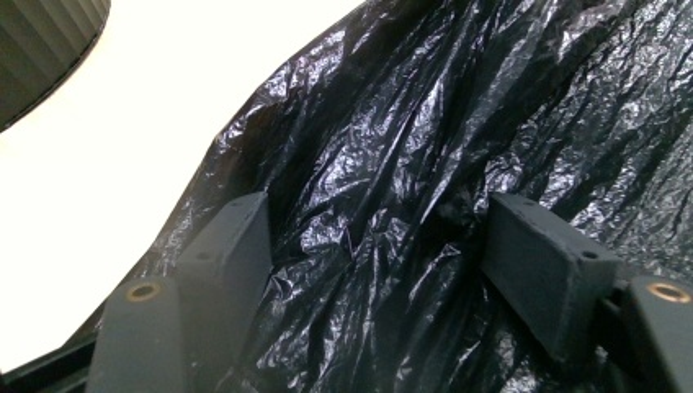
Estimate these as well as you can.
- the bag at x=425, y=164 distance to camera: 11 cm.
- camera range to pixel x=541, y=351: 8 cm.
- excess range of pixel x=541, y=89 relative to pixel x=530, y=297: 4 cm.
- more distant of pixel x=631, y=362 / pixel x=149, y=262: Pixel x=149, y=262.
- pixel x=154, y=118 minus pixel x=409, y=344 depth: 5 cm.
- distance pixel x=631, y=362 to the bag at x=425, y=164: 6 cm.
